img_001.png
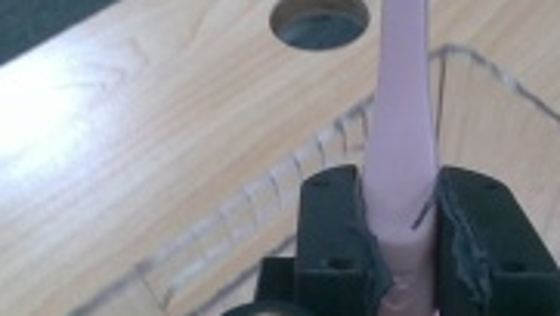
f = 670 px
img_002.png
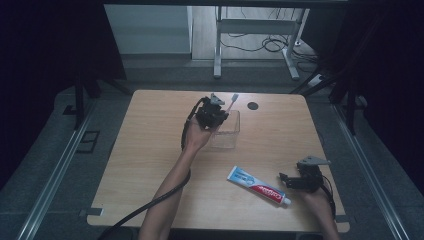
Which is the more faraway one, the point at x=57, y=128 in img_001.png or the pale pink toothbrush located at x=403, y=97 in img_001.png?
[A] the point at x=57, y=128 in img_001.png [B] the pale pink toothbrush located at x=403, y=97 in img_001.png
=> A
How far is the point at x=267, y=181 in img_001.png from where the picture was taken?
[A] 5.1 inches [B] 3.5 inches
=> A
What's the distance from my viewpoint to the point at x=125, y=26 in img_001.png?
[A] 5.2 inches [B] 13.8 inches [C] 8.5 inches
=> B
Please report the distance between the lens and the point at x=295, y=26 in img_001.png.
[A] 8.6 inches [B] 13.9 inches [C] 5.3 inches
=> B
